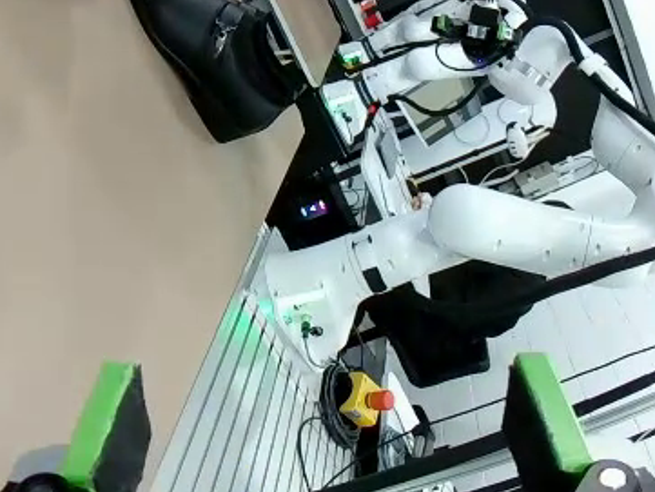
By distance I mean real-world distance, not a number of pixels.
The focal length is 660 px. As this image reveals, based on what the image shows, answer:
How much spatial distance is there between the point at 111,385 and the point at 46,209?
330 millimetres

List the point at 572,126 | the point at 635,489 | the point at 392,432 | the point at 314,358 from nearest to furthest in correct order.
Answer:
the point at 635,489 → the point at 314,358 → the point at 392,432 → the point at 572,126

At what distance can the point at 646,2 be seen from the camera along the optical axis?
3.887m

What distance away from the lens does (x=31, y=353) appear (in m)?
0.359

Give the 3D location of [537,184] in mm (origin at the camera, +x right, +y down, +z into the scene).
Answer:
(1511, -428, 4548)

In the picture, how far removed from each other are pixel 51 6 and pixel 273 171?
0.447m

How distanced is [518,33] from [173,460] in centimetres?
87.5

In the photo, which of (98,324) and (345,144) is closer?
(98,324)

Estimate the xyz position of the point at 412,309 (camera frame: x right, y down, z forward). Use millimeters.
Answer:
(332, 250, 2549)

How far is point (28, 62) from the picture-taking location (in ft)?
1.473

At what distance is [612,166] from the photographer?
1.045 m

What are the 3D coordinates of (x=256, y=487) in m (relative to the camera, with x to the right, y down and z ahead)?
(-0.091, 0.313, 0.812)

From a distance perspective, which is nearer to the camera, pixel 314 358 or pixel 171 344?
pixel 171 344

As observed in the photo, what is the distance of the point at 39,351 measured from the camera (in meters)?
0.367

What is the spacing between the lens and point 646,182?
95.7cm

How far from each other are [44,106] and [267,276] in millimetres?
638

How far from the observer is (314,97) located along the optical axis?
79.00 inches

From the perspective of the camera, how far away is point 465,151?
3231 mm

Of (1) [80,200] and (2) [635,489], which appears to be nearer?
(2) [635,489]

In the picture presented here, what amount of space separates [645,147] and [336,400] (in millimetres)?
679

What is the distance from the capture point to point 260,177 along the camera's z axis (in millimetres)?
845

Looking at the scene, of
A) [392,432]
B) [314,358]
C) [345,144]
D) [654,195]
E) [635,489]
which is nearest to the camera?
[635,489]

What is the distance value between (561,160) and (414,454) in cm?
390.5
